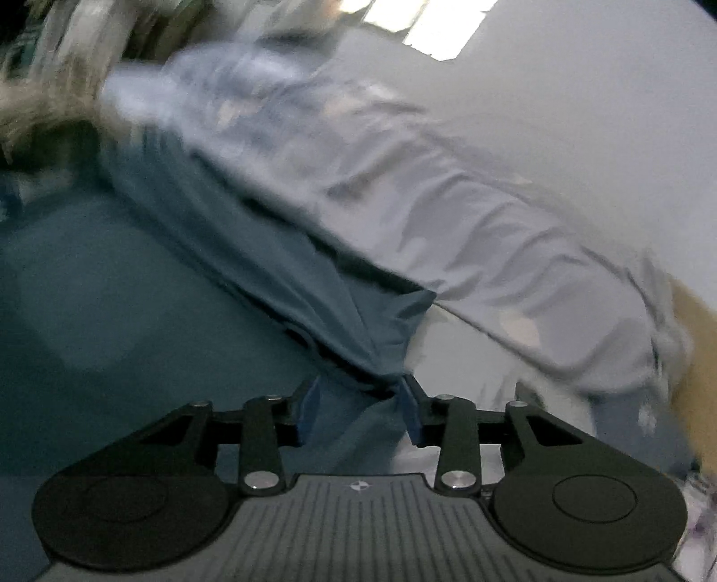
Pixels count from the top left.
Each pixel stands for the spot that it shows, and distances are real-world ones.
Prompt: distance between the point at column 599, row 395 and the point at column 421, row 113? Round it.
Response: My estimate is 98 cm.

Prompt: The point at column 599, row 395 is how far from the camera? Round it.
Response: About 58 cm.

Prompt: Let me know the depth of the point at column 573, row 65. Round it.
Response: Depth: 83 cm.

